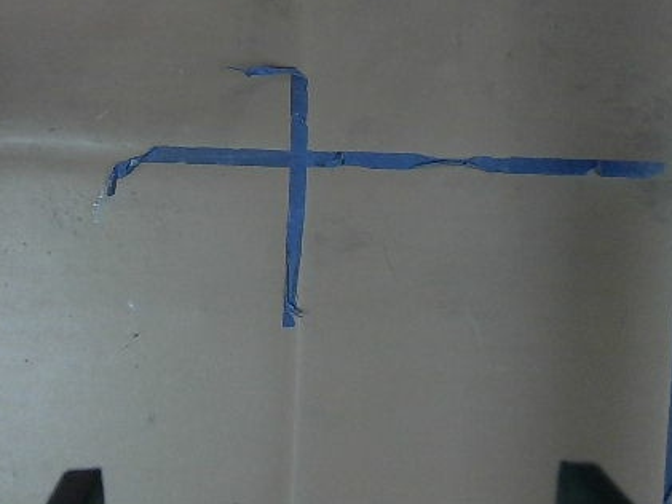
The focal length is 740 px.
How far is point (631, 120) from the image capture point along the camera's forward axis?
45.9 cm

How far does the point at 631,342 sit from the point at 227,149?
27.2 cm

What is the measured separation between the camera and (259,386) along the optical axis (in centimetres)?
45.4

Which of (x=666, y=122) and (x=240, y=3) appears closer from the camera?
(x=240, y=3)

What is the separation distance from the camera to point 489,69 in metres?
0.45

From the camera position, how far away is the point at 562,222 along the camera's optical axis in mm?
461

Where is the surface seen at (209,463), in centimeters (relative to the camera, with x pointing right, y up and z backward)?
(-7.7, -12.9, -45.6)

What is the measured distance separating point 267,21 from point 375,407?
0.24 metres

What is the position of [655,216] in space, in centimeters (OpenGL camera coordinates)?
(19.2, 2.2, -46.6)

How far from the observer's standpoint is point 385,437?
46.4 centimetres

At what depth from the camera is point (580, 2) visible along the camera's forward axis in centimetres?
44.9

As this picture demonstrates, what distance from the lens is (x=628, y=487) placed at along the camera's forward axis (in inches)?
18.97

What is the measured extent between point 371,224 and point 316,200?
0.04 m

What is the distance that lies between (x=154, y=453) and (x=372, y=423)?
0.442 feet

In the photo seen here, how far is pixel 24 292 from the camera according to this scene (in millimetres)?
435

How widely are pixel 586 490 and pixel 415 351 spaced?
32.3cm

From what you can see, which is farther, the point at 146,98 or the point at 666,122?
the point at 666,122

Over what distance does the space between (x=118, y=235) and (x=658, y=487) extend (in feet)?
1.20

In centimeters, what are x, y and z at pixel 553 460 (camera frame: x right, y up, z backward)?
(13.2, -12.7, -47.6)

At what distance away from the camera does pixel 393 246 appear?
1.486 ft
